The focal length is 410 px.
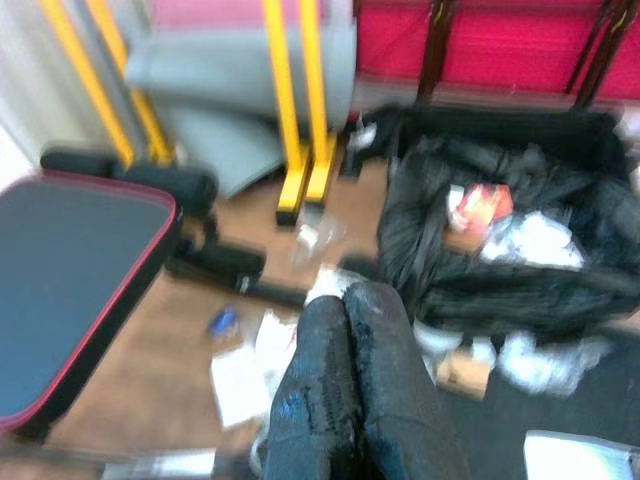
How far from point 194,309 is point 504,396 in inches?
26.02

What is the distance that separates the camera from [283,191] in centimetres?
106.2

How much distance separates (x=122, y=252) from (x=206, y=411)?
1.483ft

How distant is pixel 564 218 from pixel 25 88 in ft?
4.017

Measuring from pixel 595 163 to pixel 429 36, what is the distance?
472mm

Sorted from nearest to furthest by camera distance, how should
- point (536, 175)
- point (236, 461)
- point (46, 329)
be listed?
point (46, 329) → point (236, 461) → point (536, 175)

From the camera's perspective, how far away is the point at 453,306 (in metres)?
0.746

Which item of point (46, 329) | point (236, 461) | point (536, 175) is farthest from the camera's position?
point (536, 175)

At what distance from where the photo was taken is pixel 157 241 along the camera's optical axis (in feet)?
1.440

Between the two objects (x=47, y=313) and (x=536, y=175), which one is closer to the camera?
(x=47, y=313)

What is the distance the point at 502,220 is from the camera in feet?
2.722

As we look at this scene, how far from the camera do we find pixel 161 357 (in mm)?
834

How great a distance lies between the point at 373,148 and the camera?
115.4cm

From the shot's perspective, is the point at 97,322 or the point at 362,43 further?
the point at 362,43

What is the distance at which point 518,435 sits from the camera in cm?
69.8

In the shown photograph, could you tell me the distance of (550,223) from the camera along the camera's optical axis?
0.823m

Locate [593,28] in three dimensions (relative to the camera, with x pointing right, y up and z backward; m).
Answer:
(0.581, 0.465, -0.886)

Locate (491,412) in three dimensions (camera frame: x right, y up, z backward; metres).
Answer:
(0.293, -0.310, -0.724)

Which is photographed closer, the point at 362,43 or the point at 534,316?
the point at 534,316

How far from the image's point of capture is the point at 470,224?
2.730 feet

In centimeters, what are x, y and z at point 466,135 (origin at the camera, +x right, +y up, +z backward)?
(29.9, 22.6, -87.3)

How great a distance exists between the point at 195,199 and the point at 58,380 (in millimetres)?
236

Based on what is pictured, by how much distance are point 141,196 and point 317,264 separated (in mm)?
522
